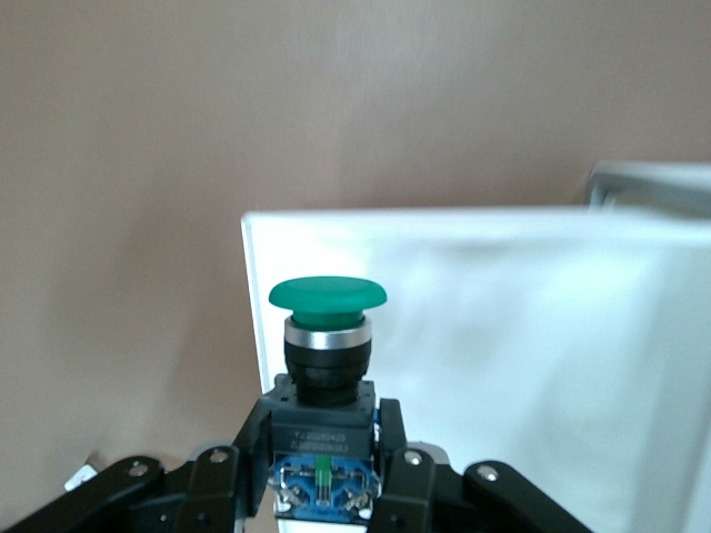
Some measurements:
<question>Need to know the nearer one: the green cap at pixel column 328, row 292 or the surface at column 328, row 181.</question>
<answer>Closer: the green cap at pixel column 328, row 292</answer>
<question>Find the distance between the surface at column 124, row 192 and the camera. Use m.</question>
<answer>Estimated at 0.321 m.</answer>
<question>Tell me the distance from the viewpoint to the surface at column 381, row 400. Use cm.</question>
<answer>It's 15.4 cm away.</answer>
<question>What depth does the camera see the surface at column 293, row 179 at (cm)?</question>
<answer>Maybe 30.1 cm.</answer>
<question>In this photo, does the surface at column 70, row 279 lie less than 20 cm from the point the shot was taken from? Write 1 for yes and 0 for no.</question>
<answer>0</answer>
